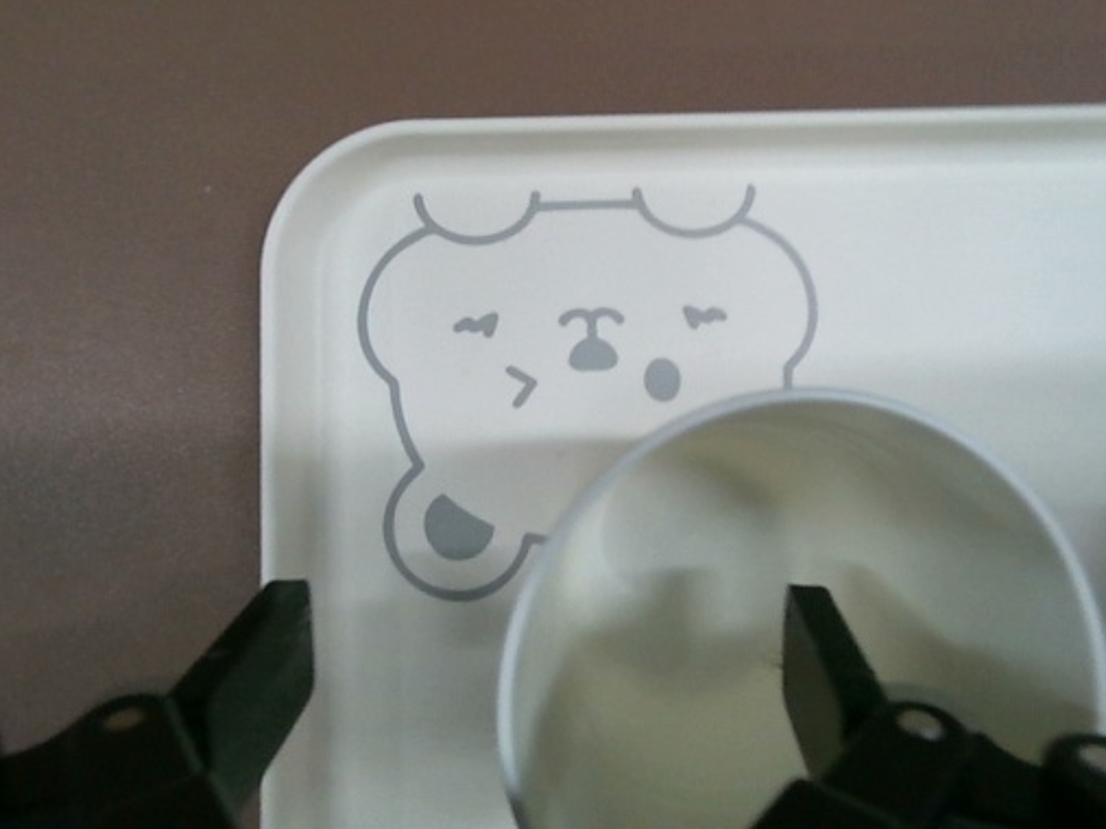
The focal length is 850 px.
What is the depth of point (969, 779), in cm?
10.0
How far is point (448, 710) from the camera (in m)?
0.18
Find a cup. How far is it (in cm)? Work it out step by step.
Position in the image: (642, 707)
Edges: (501, 670), (1063, 536)
Apparent span = √((1063 − 501)² + (670 − 536)²) = 578 px
Actual span ≈ 11.1 cm
Depth = focal length × actual span ÷ apparent span = 850 × 11.1 ÷ 578 = 16.3 cm
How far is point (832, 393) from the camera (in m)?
0.17
